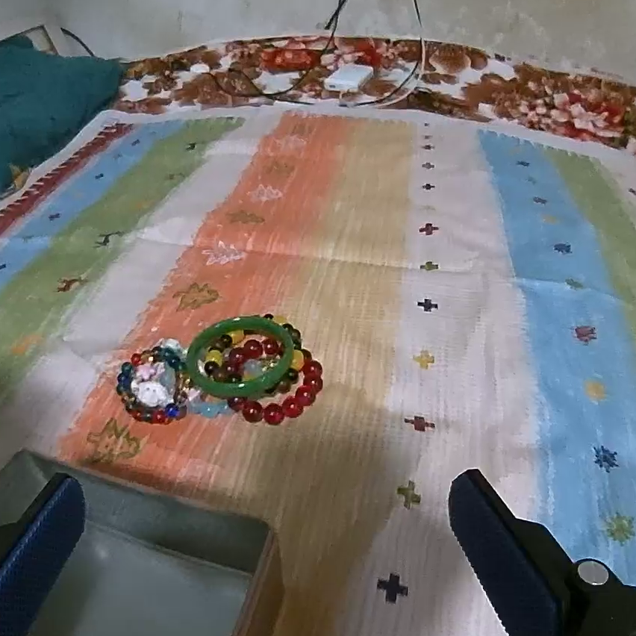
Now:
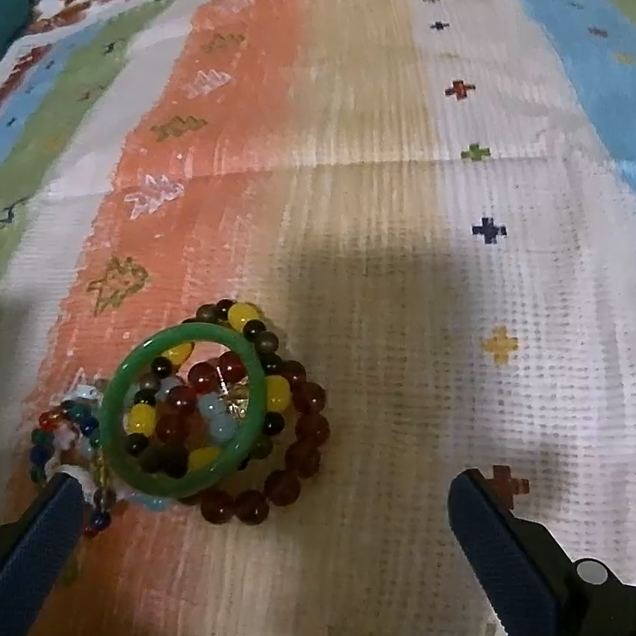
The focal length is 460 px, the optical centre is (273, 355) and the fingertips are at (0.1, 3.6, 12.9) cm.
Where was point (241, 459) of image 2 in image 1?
[270, 387]
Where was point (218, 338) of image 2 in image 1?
[265, 328]
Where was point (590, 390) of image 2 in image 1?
[475, 385]
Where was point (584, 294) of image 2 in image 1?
[478, 339]
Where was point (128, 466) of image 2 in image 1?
[204, 377]
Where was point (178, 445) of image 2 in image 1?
[235, 373]
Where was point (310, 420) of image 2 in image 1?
[312, 378]
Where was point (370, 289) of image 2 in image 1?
[353, 323]
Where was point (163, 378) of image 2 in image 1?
[226, 344]
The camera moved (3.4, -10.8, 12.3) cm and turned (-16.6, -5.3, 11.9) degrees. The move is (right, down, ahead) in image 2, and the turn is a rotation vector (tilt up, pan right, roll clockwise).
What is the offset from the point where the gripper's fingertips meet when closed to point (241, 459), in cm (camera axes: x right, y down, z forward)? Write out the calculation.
Same point in image 1: (270, 387)
Lens distortion: small
Without the rotation = (270, 387) rotated by (16.6, 5.3, -11.9) degrees = (306, 248)
Disparity in y = 248 − 459 = -211 px
Pixels from centre = 248 − 355 = -107 px
Depth = (focal length × move down − pixels from centre × move ahead) ÷ disparity = (460 × (-10.8) − (-107) × 12.3) ÷ (-211) = (-4968 − (-1316.1)) ÷ (-211) = -3651.9 ÷ (-211) = 17.3 cm
Right of the camera = (x − centre x) × depth ÷ focal length = (241 − 273) × 17.3 ÷ 460 = -1.2 cm
Down from the camera = (y − centre y) × depth ÷ focal length = (459 − 355) × 17.3 ÷ 460 = 3.9 cm
Offset = (right, down, depth) − fingertips = (-1.2, 3.9, 17.3) − (0.1, 3.6, 12.9) = (-1.3, 0.3, 4.4) cm
Would the fingertips close on that exact spot? no
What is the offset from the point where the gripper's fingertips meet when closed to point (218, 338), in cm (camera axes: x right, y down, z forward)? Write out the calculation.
Same point in image 1: (265, 328)
Lens distortion: small
Without the rotation = (265, 328) rotated by (16.6, 5.3, -11.9) degrees = (288, 187)
Disparity in y = 187 − 338 = -151 px
Pixels from centre = 187 − 355 = -168 px
Depth = (focal length × move down − pixels from centre × move ahead) ÷ disparity = (460 × (-10.8) − (-168) × 12.3) ÷ (-151) = (-4968 − (-2066.4)) ÷ (-151) = -2901.6 ÷ (-151) = 19.2 cm
Right of the camera = (x − centre x) × depth ÷ focal length = (218 − 273) × 19.2 ÷ 460 = -2.3 cm
Down from the camera = (y − centre y) × depth ÷ focal length = (338 − 355) × 19.2 ÷ 460 = -0.7 cm
Offset = (right, down, depth) − fingertips = (-2.3, -0.7, 19.2) − (0.1, 3.6, 12.9) = (-2.4, -4.3, 6.3) cm
Would the fingertips close on that exact spot? no
